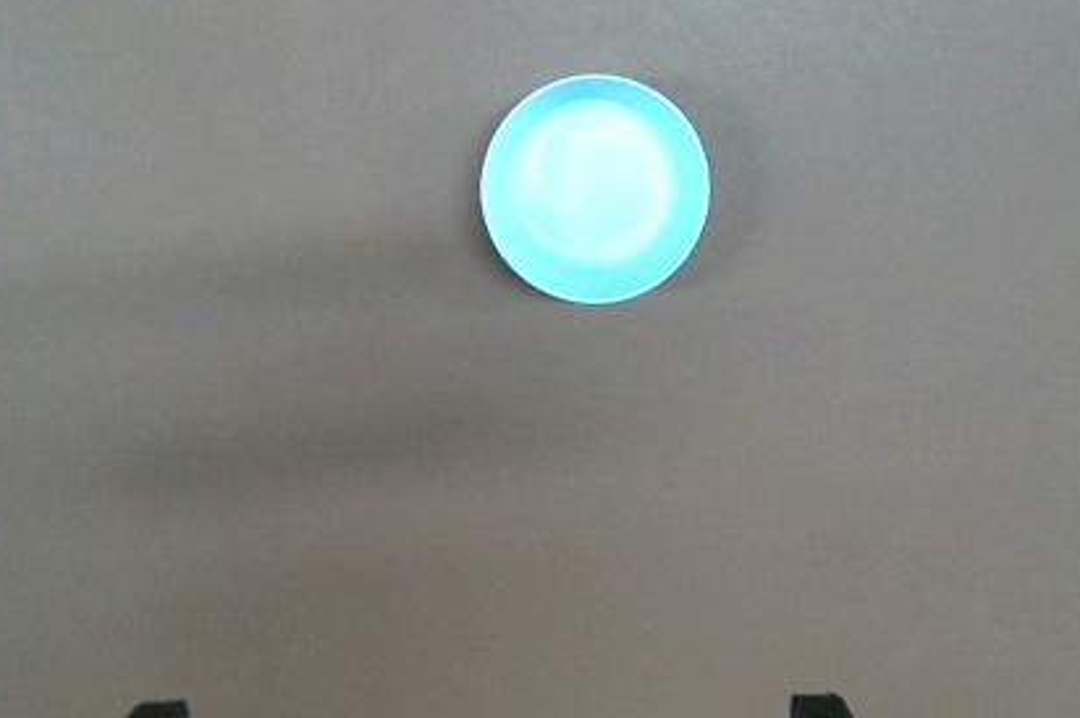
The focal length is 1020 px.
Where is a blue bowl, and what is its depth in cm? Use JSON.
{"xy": [593, 189], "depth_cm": 56.2}
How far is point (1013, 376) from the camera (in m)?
0.59
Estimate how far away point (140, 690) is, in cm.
64.4
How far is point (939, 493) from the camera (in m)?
0.61
